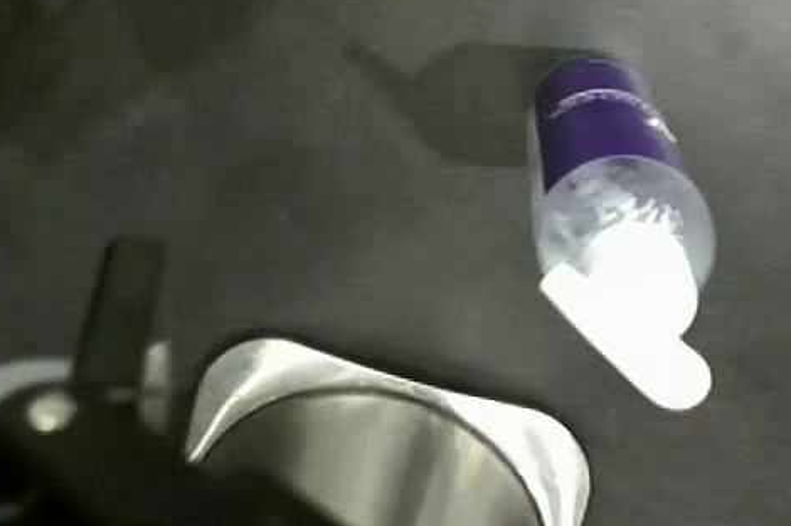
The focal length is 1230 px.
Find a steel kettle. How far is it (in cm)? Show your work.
Pixel: (366, 491)
Endpoints: (192, 414), (581, 524)
Size in the image = √((581 − 192)² + (524 − 414)²) = 404 px
True size ≈ 16.4 cm
Distance = focal length × true size / size in the image = 1230 × 16.4 / 404 = 49.9 cm
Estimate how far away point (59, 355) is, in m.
0.54
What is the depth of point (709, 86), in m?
0.46
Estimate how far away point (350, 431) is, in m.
0.49
